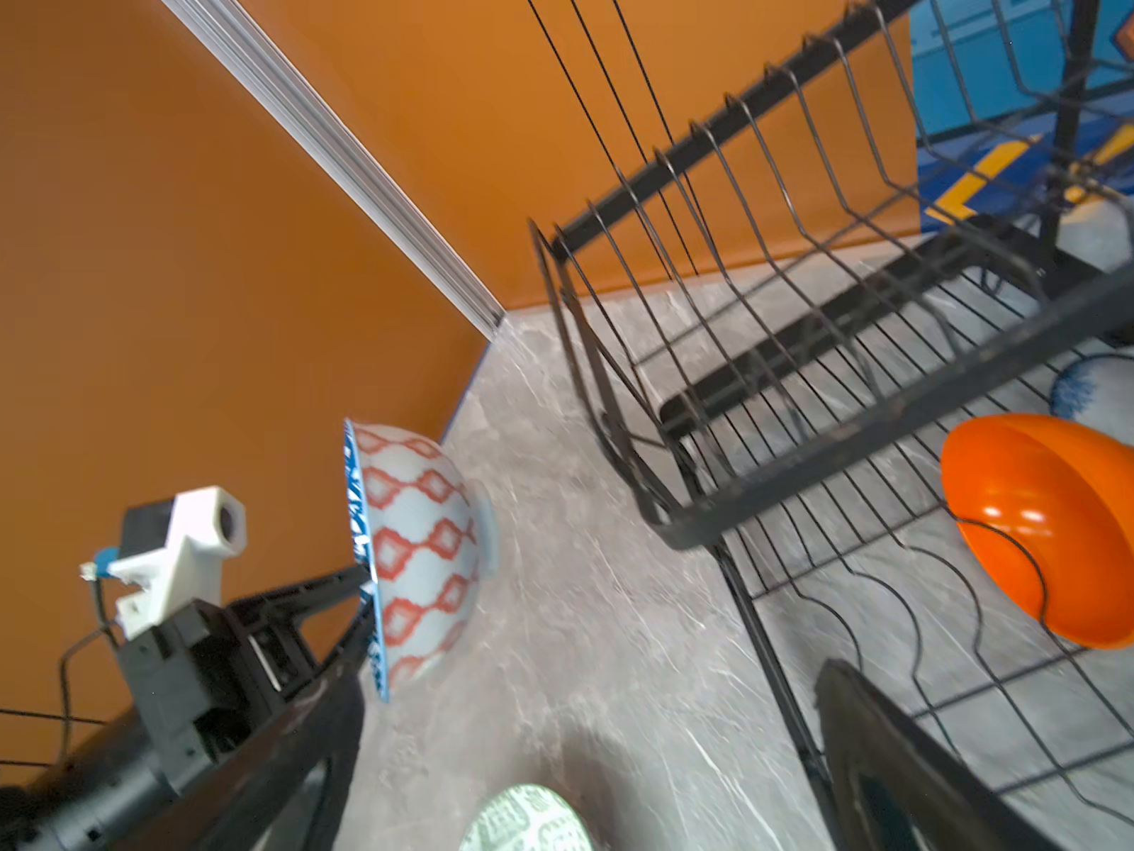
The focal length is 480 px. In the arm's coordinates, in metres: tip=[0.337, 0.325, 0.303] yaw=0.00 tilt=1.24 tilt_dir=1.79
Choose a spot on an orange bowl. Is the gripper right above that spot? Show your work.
Orange bowl: at (1066, 530)
Spot straight below the gripper: (840, 789)
Offset right in the picture ~ 0.150 m
Offset up in the picture ~ 0.094 m
Picture right, in the arm's axes = (cos(yaw), sin(yaw)) = (cos(0.00), sin(0.00)) = (1.000, 0.000)
Picture up, in the arm's axes = (-sin(yaw), cos(yaw)) = (0.000, 1.000)
Move = offset right * picture right + offset up * picture up = 0.150 * (1.000, 0.000) + 0.094 * (0.000, 1.000) = (0.150, 0.094) m
Target = tip + move = (0.337, 0.325) + (0.150, 0.094) = (0.487, 0.419) m
Length of the move = sqrt(0.150**2 + 0.094**2) = 0.177 m
Lined up (within 0.02 m)? 0.177 >= 0.02, so no
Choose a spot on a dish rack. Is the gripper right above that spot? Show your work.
Dish rack: at (882, 434)
Spot straight below the gripper: (840, 789)
Offset right in the picture ~ 0.070 m
Offset up in the picture ~ 0.060 m
Picture right, in the arm's axes = (cos(yaw), sin(yaw)) = (cos(0.00), sin(0.00)) = (1.000, 0.000)
Picture up, in the arm's axes = (-sin(yaw), cos(yaw)) = (0.000, 1.000)
Move = offset right * picture right + offset up * picture up = 0.070 * (1.000, 0.000) + 0.060 * (0.000, 1.000) = (0.070, 0.060) m
Target = tip + move = (0.337, 0.325) + (0.070, 0.060) = (0.407, 0.385) m
Length of the move = sqrt(0.070**2 + 0.060**2) = 0.092 m
Lined up (within 0.02 m)? 0.092 >= 0.02, so no
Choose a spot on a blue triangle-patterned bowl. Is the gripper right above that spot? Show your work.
Blue triangle-patterned bowl: at (424, 545)
Spot straight below the gripper: (840, 789)
Offset right in the picture ~ -0.083 m
Offset up in the picture ~ 0.058 m
Picture right, in the arm's axes = (cos(yaw), sin(yaw)) = (cos(0.00), sin(0.00)) = (1.000, 0.000)
Picture up, in the arm's axes = (-sin(yaw), cos(yaw)) = (0.000, 1.000)
Move = offset right * picture right + offset up * picture up = -0.083 * (1.000, 0.000) + 0.058 * (0.000, 1.000) = (-0.083, 0.058) m
Target = tip + move = (0.337, 0.325) + (-0.083, 0.058) = (0.254, 0.383) m
Length of the move = sqrt((-0.083)**2 + 0.058**2) = 0.101 m
Lined up (within 0.02 m)? 0.101 >= 0.02, so no
